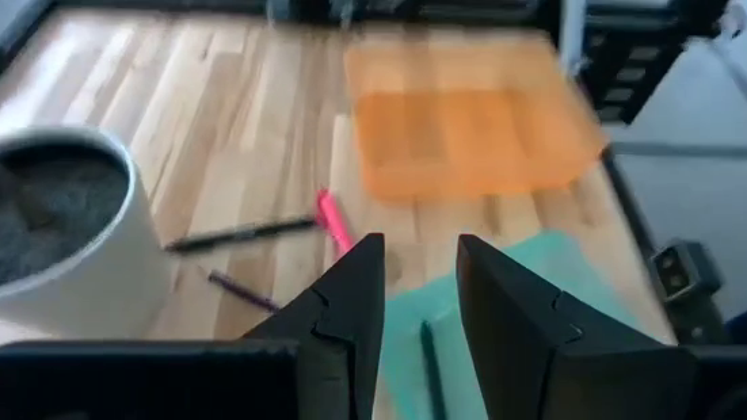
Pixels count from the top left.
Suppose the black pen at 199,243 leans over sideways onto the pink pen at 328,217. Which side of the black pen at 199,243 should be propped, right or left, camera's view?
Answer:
Right
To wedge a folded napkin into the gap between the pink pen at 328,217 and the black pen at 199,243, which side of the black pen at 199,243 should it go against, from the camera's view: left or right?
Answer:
Right
